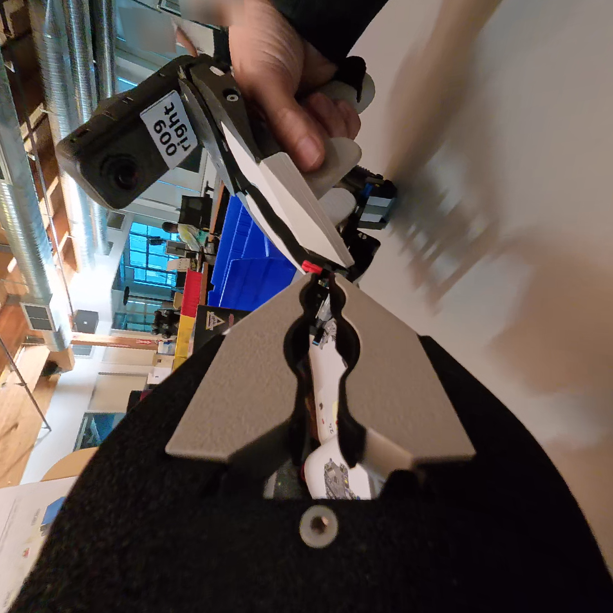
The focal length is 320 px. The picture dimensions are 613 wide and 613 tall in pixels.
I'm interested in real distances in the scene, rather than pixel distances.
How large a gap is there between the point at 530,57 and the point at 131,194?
0.835 ft

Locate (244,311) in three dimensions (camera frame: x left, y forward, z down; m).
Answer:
(0.080, 0.415, 0.007)

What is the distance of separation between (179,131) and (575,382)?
268mm

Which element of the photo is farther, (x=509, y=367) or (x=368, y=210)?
(x=368, y=210)

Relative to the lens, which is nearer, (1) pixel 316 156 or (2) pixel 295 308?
(2) pixel 295 308

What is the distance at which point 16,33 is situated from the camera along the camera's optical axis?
3.971 metres

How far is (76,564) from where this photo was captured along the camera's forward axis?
0.164 feet

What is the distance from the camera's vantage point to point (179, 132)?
0.221 meters

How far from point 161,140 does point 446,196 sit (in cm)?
19.6

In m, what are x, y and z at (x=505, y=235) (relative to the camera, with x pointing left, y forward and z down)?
(-0.112, 0.172, -0.040)

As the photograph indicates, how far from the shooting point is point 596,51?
0.142m

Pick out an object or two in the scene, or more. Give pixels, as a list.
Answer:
- red pin (310, 267)

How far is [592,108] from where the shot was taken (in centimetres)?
14.0

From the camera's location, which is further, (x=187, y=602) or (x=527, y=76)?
(x=527, y=76)

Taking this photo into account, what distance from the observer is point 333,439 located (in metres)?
0.270

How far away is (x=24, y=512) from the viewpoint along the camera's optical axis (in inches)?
15.55

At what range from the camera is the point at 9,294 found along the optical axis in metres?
5.030

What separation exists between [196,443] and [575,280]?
0.543ft
